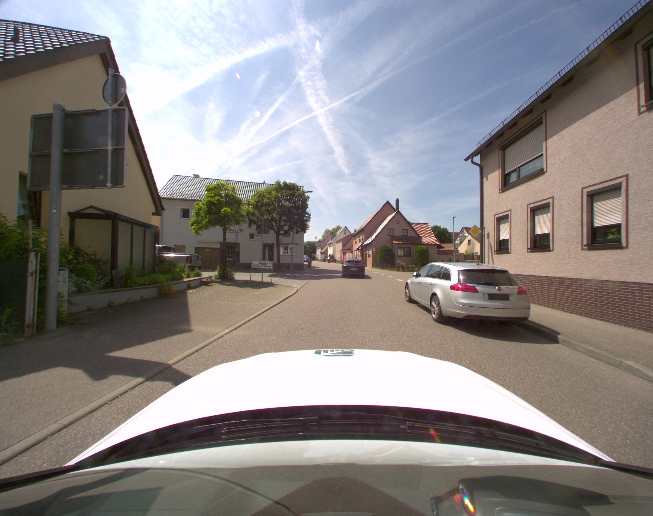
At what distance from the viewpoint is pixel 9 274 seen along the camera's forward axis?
439 cm

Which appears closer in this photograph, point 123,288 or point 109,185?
point 109,185

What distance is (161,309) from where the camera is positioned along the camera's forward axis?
6.65 metres

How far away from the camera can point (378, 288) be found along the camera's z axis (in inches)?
475

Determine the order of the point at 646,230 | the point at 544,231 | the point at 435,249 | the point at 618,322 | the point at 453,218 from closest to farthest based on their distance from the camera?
the point at 646,230, the point at 618,322, the point at 544,231, the point at 453,218, the point at 435,249

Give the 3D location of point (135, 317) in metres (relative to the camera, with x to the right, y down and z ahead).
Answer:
(-4.57, 1.41, 5.72)

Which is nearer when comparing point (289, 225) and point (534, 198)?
point (534, 198)

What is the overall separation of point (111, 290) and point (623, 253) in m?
12.5

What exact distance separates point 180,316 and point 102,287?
9.70 feet

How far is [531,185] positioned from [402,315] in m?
6.19

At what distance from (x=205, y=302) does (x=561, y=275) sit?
1039 cm

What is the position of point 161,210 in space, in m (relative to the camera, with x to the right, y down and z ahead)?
(-8.62, -2.32, 12.45)

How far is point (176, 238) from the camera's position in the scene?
74.9 feet

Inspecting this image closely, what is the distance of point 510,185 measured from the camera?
9028mm

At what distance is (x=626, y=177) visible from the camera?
5287mm

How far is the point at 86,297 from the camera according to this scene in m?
5.97

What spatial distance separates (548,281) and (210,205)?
1475 centimetres

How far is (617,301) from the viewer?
213 inches

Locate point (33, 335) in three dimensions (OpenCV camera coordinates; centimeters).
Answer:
(-529, 138, 434)

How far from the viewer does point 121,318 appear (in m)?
5.63

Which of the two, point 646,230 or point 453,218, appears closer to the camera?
point 646,230

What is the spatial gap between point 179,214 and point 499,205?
24.8 meters

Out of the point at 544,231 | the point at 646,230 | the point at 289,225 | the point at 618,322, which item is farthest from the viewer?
the point at 289,225
